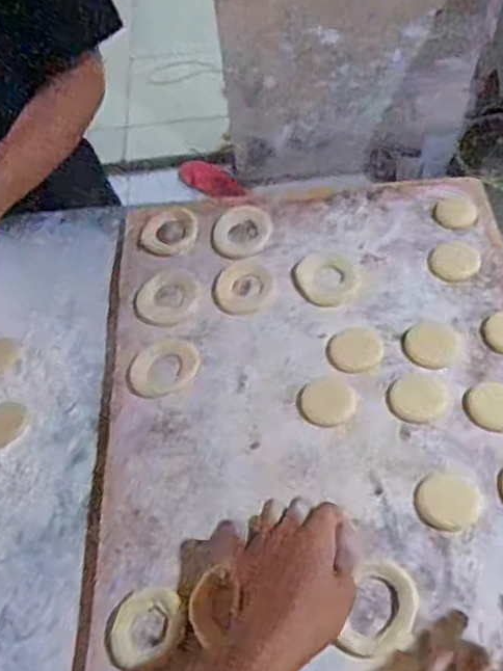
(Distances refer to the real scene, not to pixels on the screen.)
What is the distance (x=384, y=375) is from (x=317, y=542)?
0.675ft

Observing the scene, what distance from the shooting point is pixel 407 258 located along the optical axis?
2.296ft

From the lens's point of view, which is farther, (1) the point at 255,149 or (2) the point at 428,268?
(1) the point at 255,149

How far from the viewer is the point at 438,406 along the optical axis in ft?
1.938

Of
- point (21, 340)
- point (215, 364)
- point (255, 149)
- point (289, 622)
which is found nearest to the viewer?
point (289, 622)

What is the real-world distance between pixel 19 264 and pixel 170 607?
441 mm

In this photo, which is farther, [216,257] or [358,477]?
[216,257]

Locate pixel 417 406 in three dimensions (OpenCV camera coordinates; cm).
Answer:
(15.3, 6.5, 59.2)

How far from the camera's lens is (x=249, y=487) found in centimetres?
56.3

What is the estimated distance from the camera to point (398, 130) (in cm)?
195.0

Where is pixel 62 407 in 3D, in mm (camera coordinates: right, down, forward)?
(-189, 72, 655)

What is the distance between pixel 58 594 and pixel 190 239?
0.388m

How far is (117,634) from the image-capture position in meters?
0.509

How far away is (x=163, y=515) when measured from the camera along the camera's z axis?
1.839ft

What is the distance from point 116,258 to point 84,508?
0.947 feet

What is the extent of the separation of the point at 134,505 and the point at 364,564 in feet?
0.663

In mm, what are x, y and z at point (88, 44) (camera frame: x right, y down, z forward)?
(-189, -338, 750)

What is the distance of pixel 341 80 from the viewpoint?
185.5cm

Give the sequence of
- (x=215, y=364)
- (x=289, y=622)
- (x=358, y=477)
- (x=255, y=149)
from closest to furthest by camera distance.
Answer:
(x=289, y=622), (x=358, y=477), (x=215, y=364), (x=255, y=149)

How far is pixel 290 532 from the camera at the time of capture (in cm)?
47.3

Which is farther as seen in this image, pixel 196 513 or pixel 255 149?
pixel 255 149

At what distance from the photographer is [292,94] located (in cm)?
189.0

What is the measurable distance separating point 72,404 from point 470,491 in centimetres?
38.7
